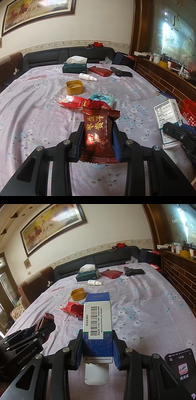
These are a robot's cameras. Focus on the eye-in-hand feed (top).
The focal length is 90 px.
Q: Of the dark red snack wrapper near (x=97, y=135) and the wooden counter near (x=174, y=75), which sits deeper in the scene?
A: the wooden counter
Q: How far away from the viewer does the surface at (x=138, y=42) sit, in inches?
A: about 46.2 in
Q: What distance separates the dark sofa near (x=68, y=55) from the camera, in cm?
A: about 139.5 cm
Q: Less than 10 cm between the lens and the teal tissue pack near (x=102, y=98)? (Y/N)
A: N
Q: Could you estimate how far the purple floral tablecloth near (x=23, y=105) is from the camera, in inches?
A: about 10.0 in
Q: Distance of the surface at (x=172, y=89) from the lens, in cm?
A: about 63.2 cm
